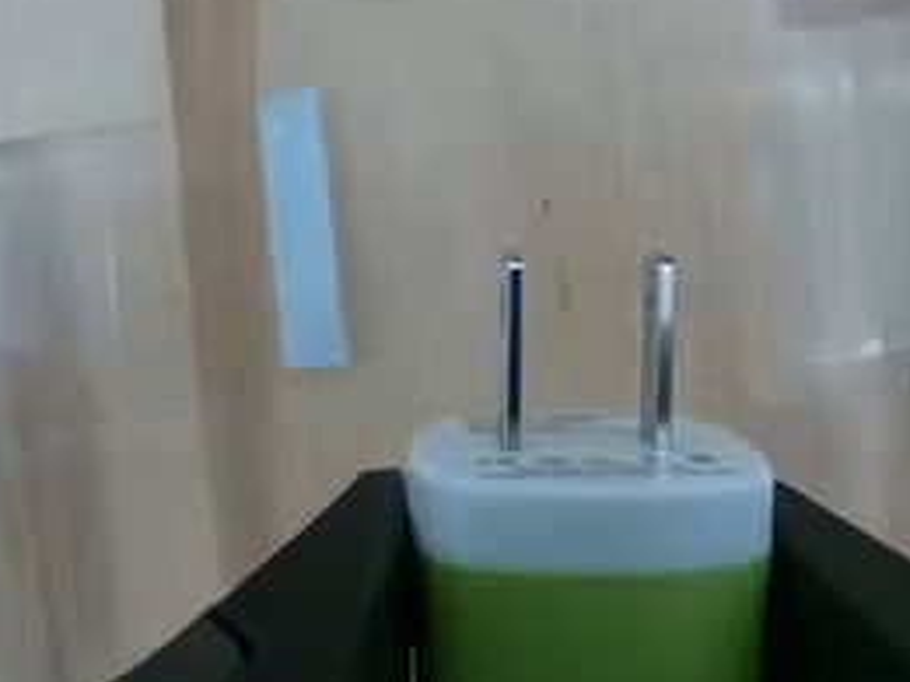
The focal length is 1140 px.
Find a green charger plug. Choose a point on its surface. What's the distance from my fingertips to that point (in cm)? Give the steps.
Where the fingertips would meet: at (577, 526), depth ≈ 10.9 cm
Green charger plug: at (589, 512), depth ≈ 8.3 cm
Ahead = object depth − fingertip depth = 8.3 − 10.9 = -2.6 cm
Right of the fingertips ≈ -0.2 cm
Down from the fingertips ≈ -0.5 cm
Straight-line distance = √(ahead² + right² + down²) = √((-2.6)² + (-0.2)² + (-0.5)²) = 2.7 cm
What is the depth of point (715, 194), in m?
0.154
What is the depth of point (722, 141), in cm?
15.4
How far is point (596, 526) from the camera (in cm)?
8.3
